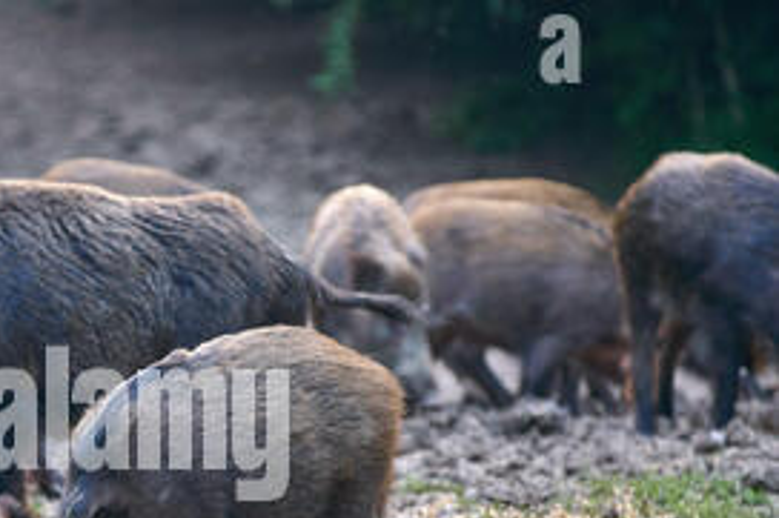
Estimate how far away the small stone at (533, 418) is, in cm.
2164.1
